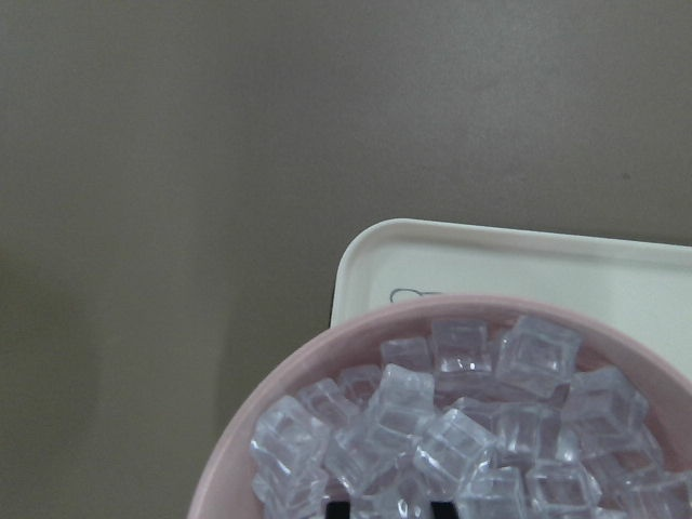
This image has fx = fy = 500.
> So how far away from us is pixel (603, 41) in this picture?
28.7 centimetres.
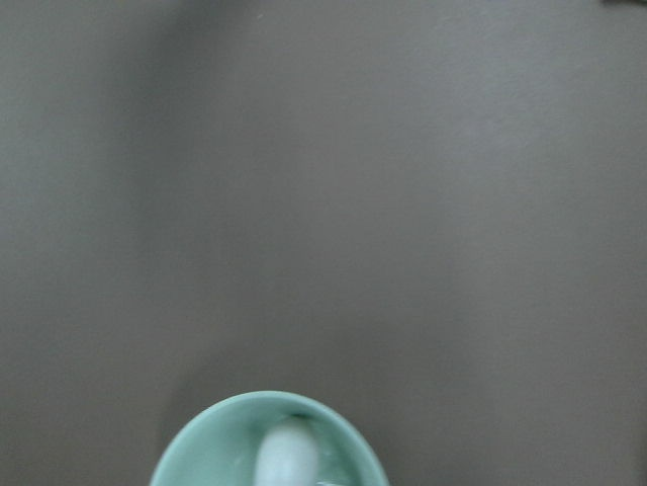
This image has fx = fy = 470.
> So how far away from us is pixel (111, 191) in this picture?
36.9 centimetres.
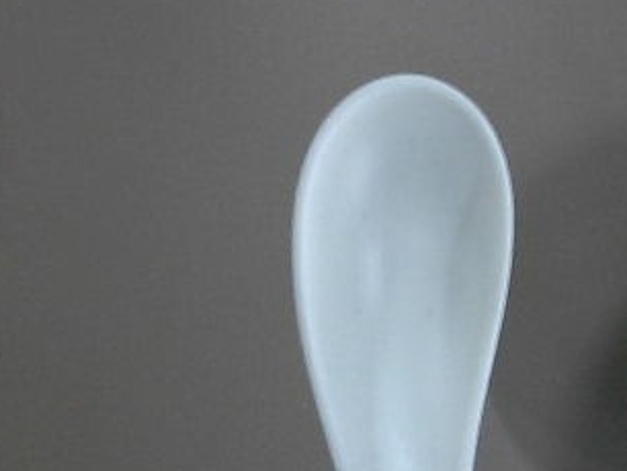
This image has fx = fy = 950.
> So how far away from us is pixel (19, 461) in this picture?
29.3 centimetres.
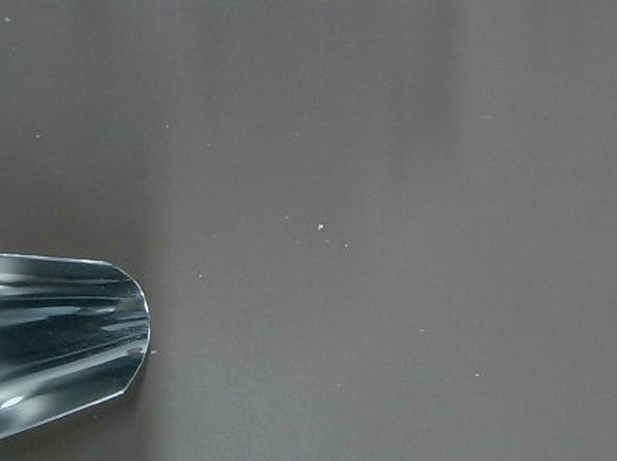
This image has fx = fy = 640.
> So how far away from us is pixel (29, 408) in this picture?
32.4 centimetres.
